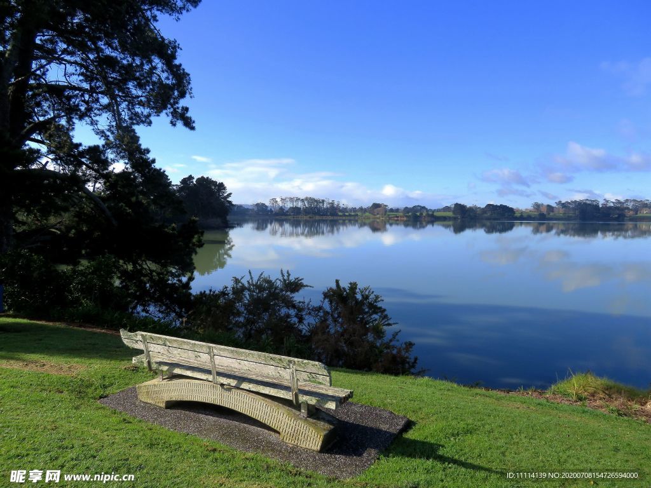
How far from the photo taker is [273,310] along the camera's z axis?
11.0 m

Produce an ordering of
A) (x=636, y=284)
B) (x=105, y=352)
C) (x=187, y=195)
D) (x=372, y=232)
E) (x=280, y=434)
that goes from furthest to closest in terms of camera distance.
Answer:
(x=372, y=232) > (x=187, y=195) > (x=636, y=284) > (x=105, y=352) > (x=280, y=434)

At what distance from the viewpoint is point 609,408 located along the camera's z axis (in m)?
6.73

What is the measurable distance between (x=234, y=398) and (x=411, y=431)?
188cm

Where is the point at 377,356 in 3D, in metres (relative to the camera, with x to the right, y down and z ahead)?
(1.18, 2.56, 9.68)

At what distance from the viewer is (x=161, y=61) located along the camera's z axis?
41.5 feet

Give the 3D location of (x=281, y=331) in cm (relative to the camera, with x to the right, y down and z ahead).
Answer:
(-109, 218, 1065)

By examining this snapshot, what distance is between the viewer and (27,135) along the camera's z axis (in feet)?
40.9

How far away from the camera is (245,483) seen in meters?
3.28

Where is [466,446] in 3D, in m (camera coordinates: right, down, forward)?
(1.38, 1.98, 4.17)

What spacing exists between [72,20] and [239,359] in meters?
11.9

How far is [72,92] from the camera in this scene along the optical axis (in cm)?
1312

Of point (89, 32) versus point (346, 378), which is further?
point (89, 32)

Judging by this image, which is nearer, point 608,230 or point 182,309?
point 182,309

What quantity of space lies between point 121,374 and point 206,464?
281 centimetres

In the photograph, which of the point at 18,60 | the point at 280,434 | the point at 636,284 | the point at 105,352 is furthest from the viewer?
the point at 636,284

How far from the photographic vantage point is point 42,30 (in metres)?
11.4

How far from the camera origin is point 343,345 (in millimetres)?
10117

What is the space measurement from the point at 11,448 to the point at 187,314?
904 centimetres

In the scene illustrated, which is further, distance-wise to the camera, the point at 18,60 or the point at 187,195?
the point at 187,195

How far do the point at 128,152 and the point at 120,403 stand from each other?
1004 cm

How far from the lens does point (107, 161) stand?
43.1ft

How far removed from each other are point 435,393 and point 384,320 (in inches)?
171
